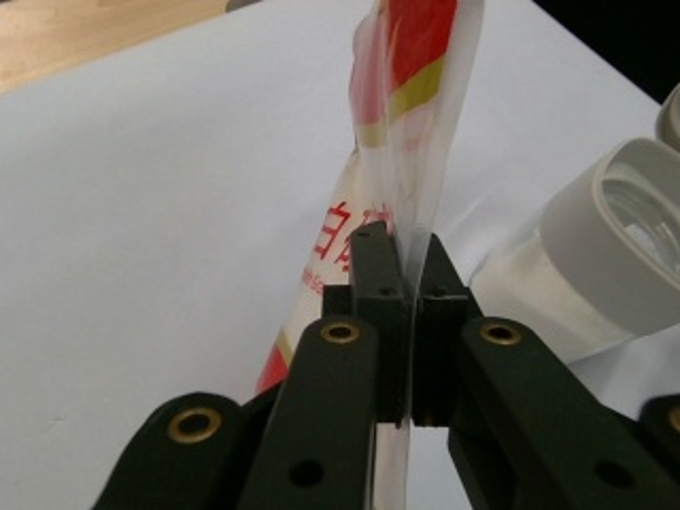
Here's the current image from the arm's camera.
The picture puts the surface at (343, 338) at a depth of 7.4 centimeters.
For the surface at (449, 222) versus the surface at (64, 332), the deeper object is the surface at (449, 222).
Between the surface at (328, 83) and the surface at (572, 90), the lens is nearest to the surface at (328, 83).
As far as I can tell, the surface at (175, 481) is 5.0 centimeters from the camera.
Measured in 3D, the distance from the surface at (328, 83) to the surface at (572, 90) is 22.6 centimeters.
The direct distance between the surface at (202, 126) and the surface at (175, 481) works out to 24.9 centimeters.
